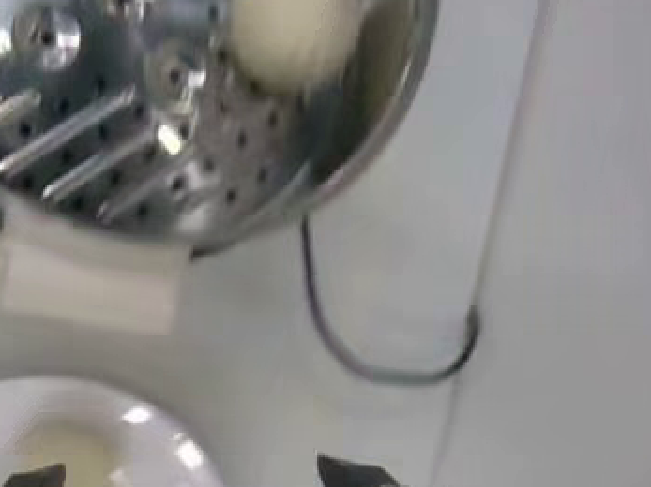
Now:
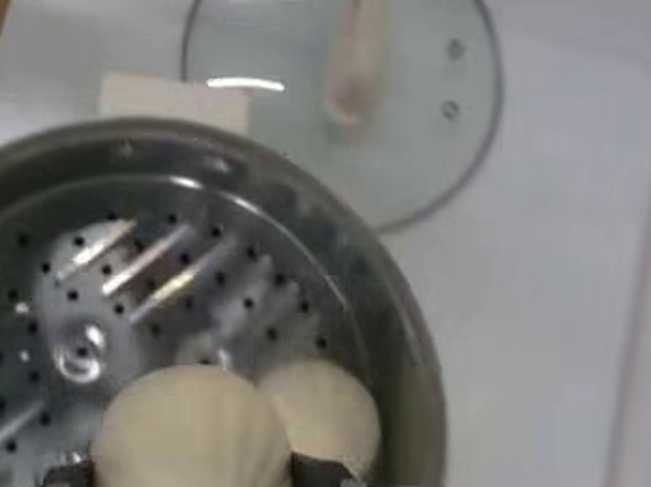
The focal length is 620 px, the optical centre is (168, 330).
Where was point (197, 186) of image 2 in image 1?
out of view
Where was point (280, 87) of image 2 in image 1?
out of view
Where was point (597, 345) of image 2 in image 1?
[497, 103]
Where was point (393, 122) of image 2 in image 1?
out of view
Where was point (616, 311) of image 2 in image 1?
[514, 76]
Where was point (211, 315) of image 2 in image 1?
out of view
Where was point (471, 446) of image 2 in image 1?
[391, 177]
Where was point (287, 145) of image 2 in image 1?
out of view
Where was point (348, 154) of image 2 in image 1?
out of view
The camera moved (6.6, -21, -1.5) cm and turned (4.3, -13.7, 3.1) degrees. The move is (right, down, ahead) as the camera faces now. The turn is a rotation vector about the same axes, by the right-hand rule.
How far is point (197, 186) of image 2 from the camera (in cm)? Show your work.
Match in image 1: out of view, so can't triangulate
Depth ≈ 36.9 cm
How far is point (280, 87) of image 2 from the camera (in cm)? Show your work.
Match in image 1: out of view, so can't triangulate
Depth ≈ 52.9 cm
